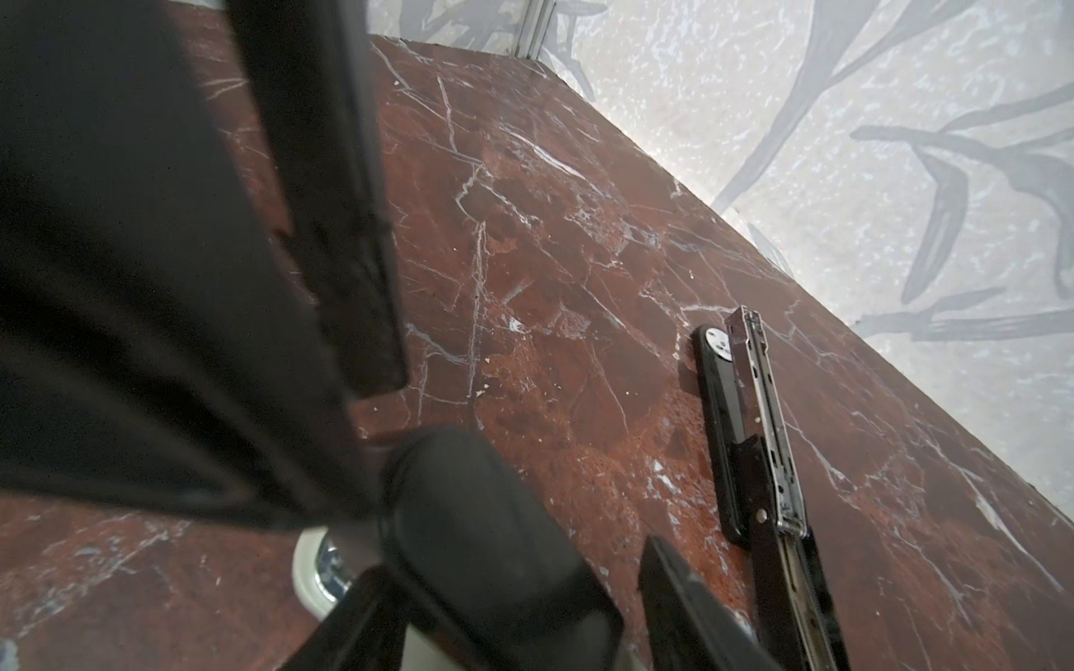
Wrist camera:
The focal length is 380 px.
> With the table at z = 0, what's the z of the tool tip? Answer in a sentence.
The tips are 6.3 cm up.
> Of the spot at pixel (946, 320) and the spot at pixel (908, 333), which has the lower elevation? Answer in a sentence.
The spot at pixel (908, 333) is lower.
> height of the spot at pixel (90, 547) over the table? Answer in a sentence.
It's 0.0 cm up.
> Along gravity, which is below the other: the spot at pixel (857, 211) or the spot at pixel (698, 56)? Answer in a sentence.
The spot at pixel (857, 211) is lower.
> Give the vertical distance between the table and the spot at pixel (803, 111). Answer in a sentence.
It's 11.5 cm up.
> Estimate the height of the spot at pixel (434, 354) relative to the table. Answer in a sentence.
It's 0.0 cm up.
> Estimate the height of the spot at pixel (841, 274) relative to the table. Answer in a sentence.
Its height is 2.4 cm.
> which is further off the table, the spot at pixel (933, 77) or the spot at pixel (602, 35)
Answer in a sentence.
The spot at pixel (933, 77) is higher.
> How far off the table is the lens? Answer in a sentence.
The camera is at 16.1 cm.
